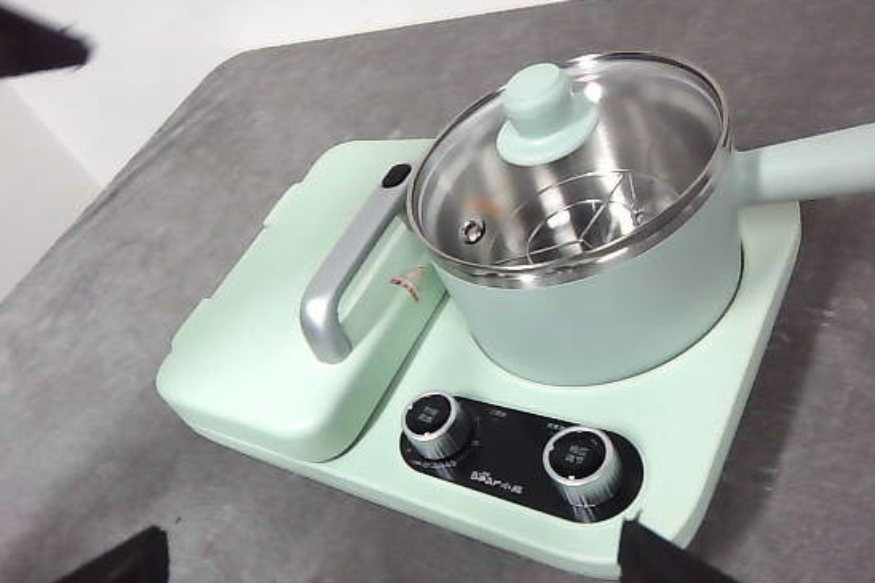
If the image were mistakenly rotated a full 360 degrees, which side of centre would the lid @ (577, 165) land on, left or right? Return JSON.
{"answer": "right"}
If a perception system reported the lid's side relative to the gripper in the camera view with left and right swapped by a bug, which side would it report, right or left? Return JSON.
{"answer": "left"}
